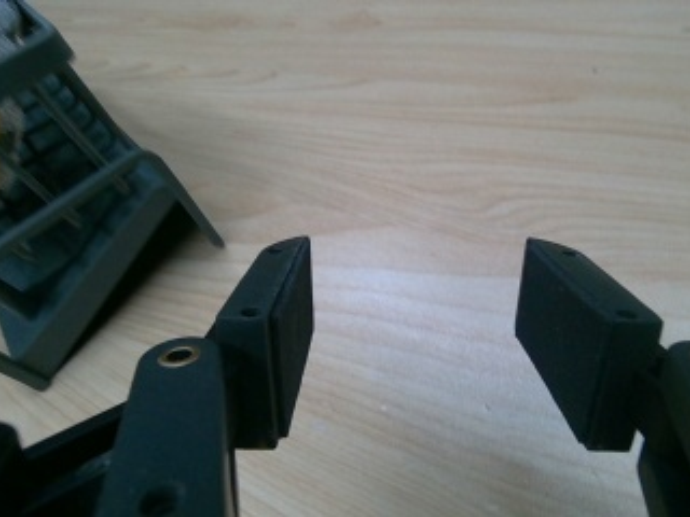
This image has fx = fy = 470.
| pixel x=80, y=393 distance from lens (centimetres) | 19.1 |
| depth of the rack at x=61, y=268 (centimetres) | 19.2 |
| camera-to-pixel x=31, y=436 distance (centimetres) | 18.5 |
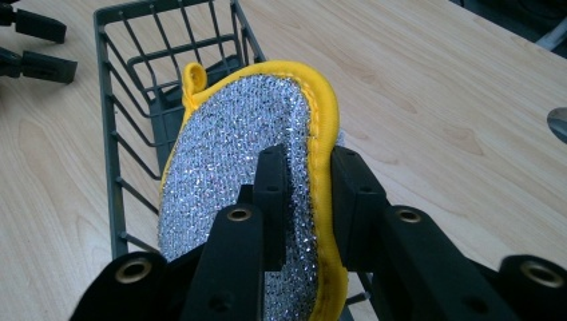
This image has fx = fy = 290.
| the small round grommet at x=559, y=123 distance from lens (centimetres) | 27.1 |
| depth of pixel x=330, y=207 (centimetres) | 9.0 |
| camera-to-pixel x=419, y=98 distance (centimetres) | 28.3 |
